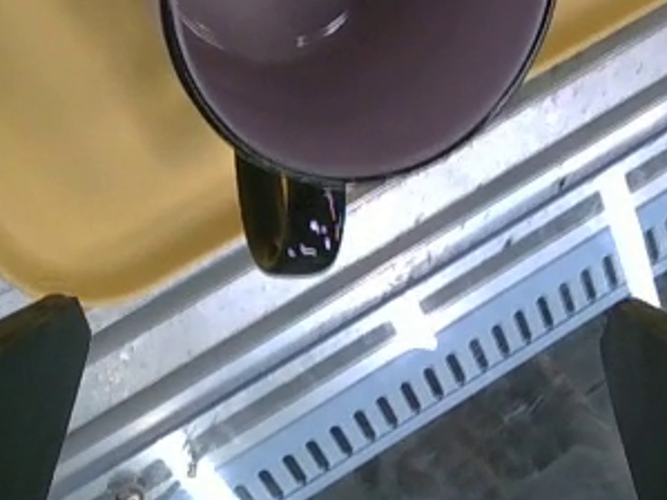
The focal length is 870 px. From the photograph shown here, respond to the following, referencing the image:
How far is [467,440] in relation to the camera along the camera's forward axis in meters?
0.38

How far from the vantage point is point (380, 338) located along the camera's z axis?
0.33m

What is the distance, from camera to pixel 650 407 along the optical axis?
12.8 cm

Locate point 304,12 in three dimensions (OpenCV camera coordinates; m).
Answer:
(-0.008, -0.067, 0.243)

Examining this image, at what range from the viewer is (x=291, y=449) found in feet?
1.13

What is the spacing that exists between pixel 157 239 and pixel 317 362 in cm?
8.4

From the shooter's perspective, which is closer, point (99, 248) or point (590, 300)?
point (99, 248)

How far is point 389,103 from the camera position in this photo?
213 mm

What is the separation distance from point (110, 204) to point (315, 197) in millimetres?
88

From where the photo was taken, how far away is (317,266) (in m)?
0.22

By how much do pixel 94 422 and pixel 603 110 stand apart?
21.7 cm

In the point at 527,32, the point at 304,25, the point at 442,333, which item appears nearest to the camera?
the point at 527,32

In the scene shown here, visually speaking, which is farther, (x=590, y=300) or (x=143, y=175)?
(x=590, y=300)

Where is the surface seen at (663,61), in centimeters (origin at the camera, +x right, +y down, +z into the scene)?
(12.5, -7.2, 32.1)

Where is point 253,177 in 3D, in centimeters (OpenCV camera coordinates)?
(-2.0, -1.8, 21.7)

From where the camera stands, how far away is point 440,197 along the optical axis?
1.031 ft

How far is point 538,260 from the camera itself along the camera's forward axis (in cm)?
34.4

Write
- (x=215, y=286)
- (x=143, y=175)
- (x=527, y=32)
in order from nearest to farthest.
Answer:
(x=527, y=32), (x=143, y=175), (x=215, y=286)

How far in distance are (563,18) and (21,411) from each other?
231 mm

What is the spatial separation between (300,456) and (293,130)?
181 millimetres

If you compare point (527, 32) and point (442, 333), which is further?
point (442, 333)

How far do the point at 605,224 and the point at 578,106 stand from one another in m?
0.06

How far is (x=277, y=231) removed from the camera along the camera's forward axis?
0.701 feet
